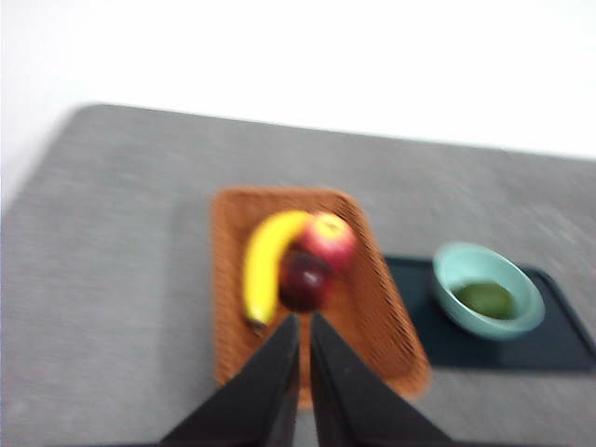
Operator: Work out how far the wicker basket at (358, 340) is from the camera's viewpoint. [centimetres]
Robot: 48.1cm
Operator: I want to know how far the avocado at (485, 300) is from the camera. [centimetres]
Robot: 51.6cm
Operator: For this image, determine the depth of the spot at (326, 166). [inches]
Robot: 30.3in
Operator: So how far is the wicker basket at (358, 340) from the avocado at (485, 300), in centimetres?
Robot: 16.6cm
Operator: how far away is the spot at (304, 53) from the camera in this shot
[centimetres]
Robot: 76.9cm
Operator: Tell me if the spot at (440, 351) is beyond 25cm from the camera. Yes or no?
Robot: Yes
